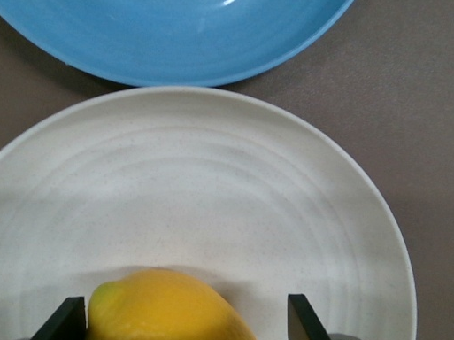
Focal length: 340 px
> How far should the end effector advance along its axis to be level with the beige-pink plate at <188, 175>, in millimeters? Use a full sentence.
To be level with the beige-pink plate at <188, 175>, the gripper must still advance 13 millimeters.
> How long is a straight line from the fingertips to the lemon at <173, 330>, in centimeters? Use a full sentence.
The straight-line distance between the gripper tips and the lemon at <173, 330> is 3.7 centimeters.
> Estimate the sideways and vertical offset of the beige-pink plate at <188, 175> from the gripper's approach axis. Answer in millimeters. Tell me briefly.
It's 1 millimeter to the right and 59 millimeters up.
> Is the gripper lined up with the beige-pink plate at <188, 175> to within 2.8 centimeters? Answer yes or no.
no
